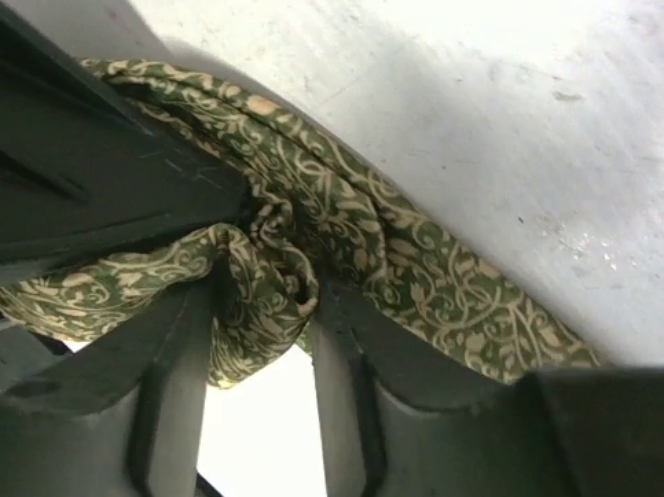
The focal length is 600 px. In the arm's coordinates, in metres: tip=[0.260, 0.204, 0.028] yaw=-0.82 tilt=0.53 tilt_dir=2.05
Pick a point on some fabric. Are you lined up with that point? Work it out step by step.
Fabric: at (334, 223)
Where the gripper would land: (259, 275)
Error right in the image ~ 0.018 m
Error up in the image ~ 0.025 m
Image right, in the arm's axes = (cos(yaw), sin(yaw)) = (cos(-0.82), sin(-0.82)) = (0.682, -0.731)
Image up, in the arm's axes = (-sin(yaw), cos(yaw)) = (0.731, 0.682)
Move = error right * image right + error up * image up = 0.018 * (0.682, -0.731) + 0.025 * (0.731, 0.682) = (0.031, 0.004) m
New position = tip + move = (0.260, 0.204) + (0.031, 0.004) = (0.291, 0.208) m
Length of the move = sqrt(0.031**2 + 0.004**2) = 0.031 m
Lined up (within 0.02 m)? 0.031 >= 0.02, so no
